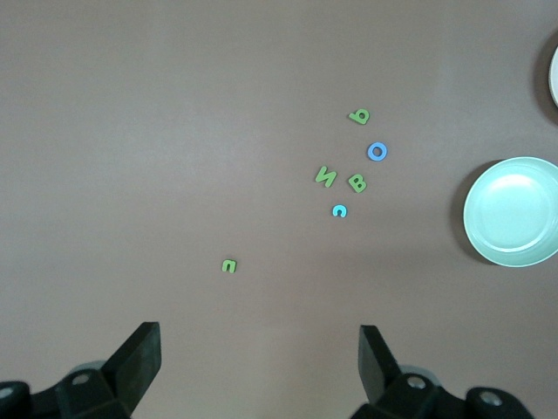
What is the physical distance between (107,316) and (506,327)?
0.790m

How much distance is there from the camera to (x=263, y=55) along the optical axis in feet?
2.003

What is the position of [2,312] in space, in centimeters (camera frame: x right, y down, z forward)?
(-57.4, 20.3, 68.9)

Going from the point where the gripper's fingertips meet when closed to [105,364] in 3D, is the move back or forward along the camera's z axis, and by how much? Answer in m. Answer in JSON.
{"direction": "back", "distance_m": 0.049}

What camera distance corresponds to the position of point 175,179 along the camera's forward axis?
2.109 ft

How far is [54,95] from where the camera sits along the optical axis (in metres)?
0.633

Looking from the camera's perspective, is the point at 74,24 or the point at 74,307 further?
the point at 74,307

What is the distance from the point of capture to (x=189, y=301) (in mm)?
670

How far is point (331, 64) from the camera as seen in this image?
1.994 feet

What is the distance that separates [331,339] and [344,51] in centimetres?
54.4

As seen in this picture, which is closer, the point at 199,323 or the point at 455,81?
the point at 455,81

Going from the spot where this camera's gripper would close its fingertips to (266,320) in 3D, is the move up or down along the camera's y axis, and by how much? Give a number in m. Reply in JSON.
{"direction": "down", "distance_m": 0.151}

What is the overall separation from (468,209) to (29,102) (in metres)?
0.848

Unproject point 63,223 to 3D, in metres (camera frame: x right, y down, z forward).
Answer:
(-0.431, 0.021, 0.662)

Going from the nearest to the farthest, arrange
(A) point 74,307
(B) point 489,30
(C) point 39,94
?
(B) point 489,30, (C) point 39,94, (A) point 74,307

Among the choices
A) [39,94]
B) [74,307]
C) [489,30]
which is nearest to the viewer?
[489,30]

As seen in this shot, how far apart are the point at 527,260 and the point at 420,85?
0.375 m

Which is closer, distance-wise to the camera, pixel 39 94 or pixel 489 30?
pixel 489 30

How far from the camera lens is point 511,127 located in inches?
23.95

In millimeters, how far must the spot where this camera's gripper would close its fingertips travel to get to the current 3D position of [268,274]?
497

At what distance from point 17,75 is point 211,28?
1.244 feet

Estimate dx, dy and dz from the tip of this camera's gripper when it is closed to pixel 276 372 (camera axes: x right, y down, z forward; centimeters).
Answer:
(0.0, 25.9, 51.6)

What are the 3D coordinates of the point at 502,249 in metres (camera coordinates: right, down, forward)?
(0.414, 0.067, 0.628)

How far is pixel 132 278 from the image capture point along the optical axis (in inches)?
26.34

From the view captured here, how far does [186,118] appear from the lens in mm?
629

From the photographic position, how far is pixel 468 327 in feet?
2.148

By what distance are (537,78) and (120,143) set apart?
77.0cm
